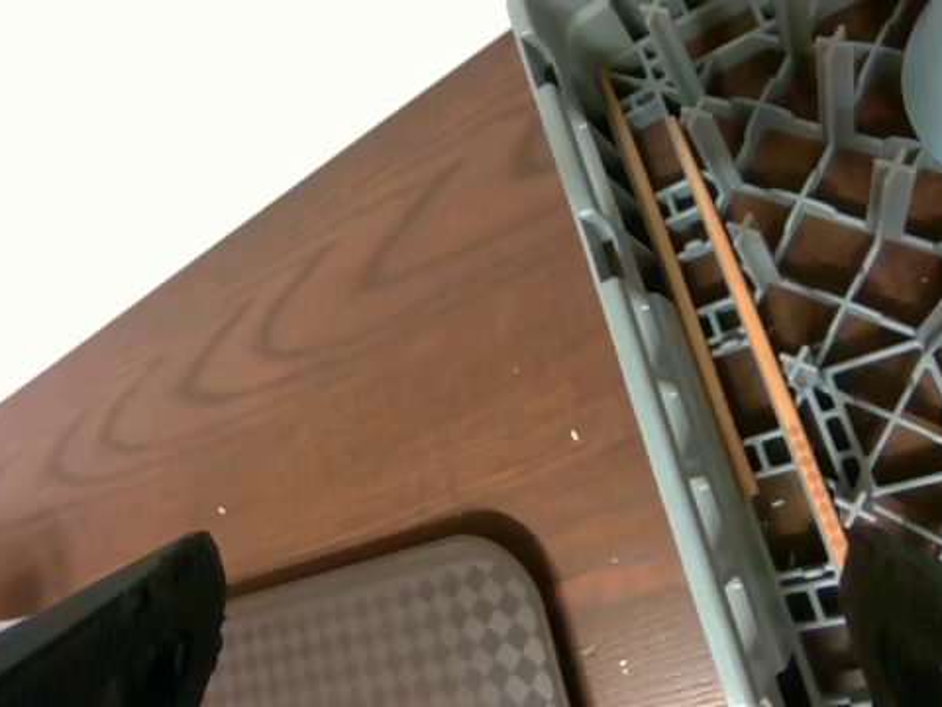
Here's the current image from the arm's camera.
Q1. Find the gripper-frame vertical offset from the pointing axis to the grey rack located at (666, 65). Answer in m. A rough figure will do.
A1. 0.07 up

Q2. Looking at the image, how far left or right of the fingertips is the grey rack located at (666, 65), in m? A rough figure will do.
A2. 0.07 to the right

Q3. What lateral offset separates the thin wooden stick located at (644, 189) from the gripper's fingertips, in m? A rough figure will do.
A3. 0.06 to the right

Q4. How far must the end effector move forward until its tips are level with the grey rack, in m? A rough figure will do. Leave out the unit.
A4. 0.25

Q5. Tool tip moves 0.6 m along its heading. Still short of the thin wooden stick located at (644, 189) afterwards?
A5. no

